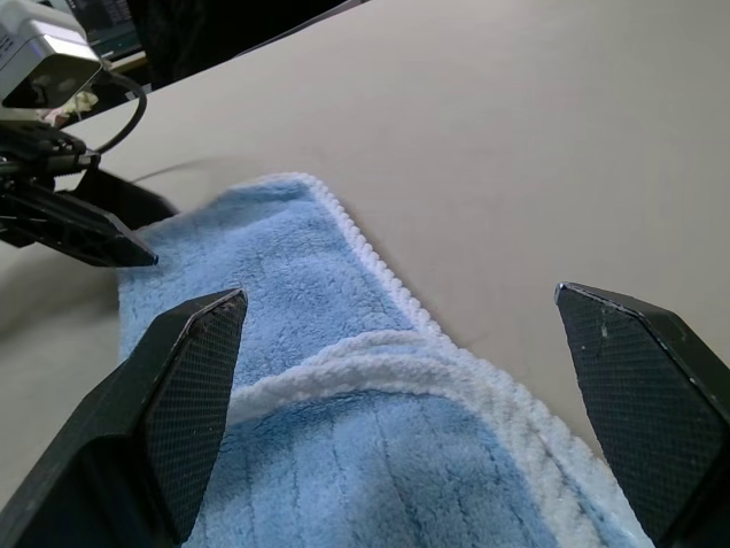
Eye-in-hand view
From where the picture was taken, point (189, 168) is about 338 millimeters away.
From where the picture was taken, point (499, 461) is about 117 millimeters away.
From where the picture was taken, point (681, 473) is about 63 millimeters away.
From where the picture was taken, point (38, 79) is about 207 millimeters away.
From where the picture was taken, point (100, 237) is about 215 millimeters away.
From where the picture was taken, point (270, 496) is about 121 millimeters away.
